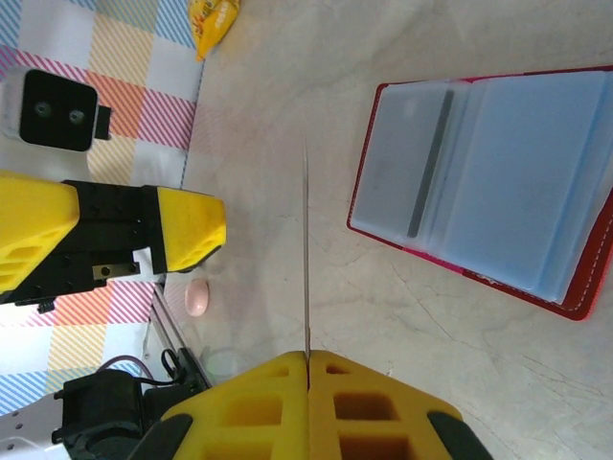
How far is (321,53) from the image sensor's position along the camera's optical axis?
1.100 ft

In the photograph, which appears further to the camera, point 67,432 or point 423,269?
point 67,432

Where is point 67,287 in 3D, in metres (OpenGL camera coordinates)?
(-0.135, -0.032, -0.215)

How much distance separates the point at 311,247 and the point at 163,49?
519 mm

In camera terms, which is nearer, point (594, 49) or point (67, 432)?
point (594, 49)

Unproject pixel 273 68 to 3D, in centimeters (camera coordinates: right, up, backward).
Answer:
(-3.1, 17.8, -40.9)

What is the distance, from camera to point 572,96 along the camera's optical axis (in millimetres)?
159

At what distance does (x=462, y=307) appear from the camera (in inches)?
7.89

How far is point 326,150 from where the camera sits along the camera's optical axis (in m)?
0.315

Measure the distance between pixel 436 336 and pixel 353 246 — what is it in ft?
0.290

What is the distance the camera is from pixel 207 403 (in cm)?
6.7

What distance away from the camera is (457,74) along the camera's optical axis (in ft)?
0.713

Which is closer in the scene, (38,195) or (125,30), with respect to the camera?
(38,195)

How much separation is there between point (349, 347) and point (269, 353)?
0.375 feet

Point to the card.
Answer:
[306, 260]

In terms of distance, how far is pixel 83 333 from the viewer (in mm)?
688

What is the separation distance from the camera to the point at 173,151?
691 millimetres

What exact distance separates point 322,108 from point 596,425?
0.899 ft
